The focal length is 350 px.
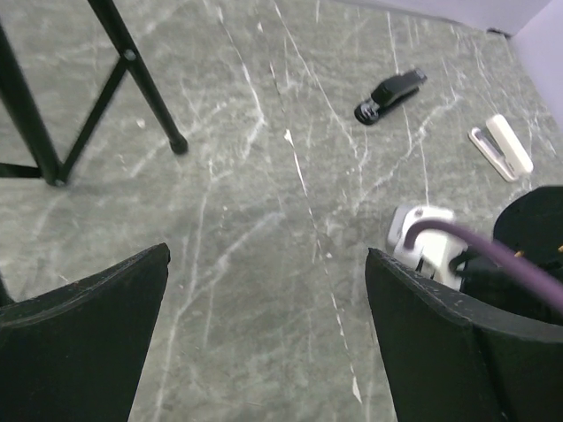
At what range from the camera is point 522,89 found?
0.704m

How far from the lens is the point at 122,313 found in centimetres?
10.6

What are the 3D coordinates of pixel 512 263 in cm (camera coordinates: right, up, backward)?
(13.3, -3.0, -19.8)

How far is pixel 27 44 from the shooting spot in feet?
1.248

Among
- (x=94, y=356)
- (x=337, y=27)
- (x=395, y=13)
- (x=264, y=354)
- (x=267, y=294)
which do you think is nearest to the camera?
(x=94, y=356)

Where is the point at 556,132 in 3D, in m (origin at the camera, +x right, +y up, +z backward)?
(0.541, 0.155, -0.678)

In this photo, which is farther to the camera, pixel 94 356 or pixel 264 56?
pixel 264 56

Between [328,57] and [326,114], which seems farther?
[328,57]

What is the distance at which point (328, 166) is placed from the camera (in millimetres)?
450

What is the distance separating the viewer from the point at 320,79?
513 millimetres

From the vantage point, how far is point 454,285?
281 mm

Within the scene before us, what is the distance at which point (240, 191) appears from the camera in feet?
1.287

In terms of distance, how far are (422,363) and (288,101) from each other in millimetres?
429

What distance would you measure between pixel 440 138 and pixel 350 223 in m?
0.247

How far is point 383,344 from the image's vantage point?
121mm

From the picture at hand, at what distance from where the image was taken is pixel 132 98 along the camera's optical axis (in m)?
0.395

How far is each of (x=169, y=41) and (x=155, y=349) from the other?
1.232 feet

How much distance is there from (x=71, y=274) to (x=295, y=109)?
0.329 meters

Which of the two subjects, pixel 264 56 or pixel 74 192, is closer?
pixel 74 192

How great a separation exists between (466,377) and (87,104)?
42.2 cm

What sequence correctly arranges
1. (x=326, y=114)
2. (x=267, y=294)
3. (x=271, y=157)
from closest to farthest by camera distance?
(x=267, y=294)
(x=271, y=157)
(x=326, y=114)

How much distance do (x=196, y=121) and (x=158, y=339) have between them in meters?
0.245

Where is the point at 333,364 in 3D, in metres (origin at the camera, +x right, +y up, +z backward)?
(0.052, -0.154, -0.346)
